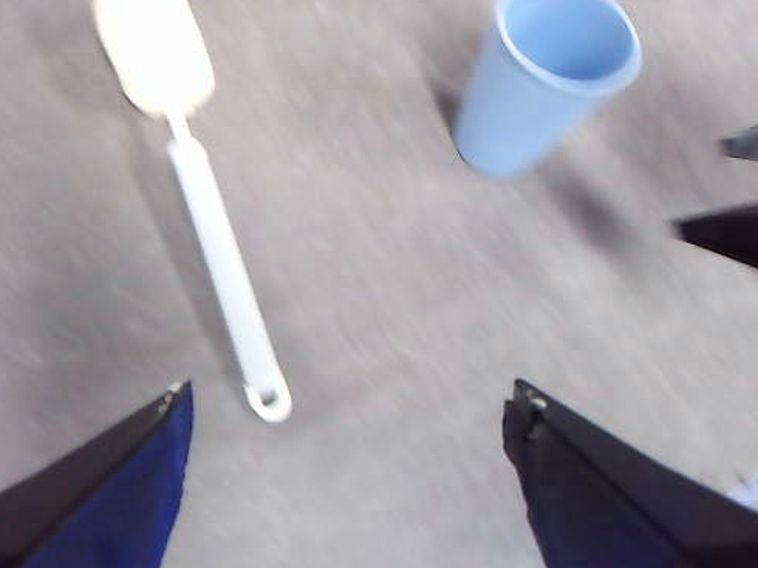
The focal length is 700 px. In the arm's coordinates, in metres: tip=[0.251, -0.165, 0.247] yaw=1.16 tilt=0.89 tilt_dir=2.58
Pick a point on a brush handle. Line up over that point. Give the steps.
Brush handle: at (266, 387)
Spot straight below the gripper: (260, 565)
Error right in the image ~ -0.003 m
Error up in the image ~ 0.084 m
Image right, in the arm's axes = (cos(yaw), sin(yaw)) = (cos(1.16), sin(1.16)) = (0.399, 0.917)
Image up, in the arm's axes = (-sin(yaw), cos(yaw)) = (-0.917, 0.399)
Move = error right * image right + error up * image up = -0.003 * (0.399, 0.917) + 0.084 * (-0.917, 0.399) = (-0.078, 0.031) m
New position = tip + move = (0.251, -0.165) + (-0.078, 0.031) = (0.173, -0.134) m
Length of the move = sqrt((-0.078)**2 + 0.031**2) = 0.084 m
Lined up before the move (within 0.02 m)? 0.084 >= 0.02, so no
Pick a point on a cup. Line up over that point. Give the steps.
Cup: at (562, 50)
Spot straight below the gripper: (260, 565)
Error right in the image ~ 0.163 m
Error up in the image ~ 0.290 m
Image right, in the arm's axes = (cos(yaw), sin(yaw)) = (cos(1.16), sin(1.16)) = (0.399, 0.917)
Image up, in the arm's axes = (-sin(yaw), cos(yaw)) = (-0.917, 0.399)
Move = error right * image right + error up * image up = 0.163 * (0.399, 0.917) + 0.290 * (-0.917, 0.399) = (-0.201, 0.265) m
New position = tip + move = (0.251, -0.165) + (-0.201, 0.265) = (0.050, 0.100) m
Length of the move = sqrt((-0.201)**2 + 0.265**2) = 0.333 m
Lined up before the move (within 0.02 m)? 0.333 >= 0.02, so no
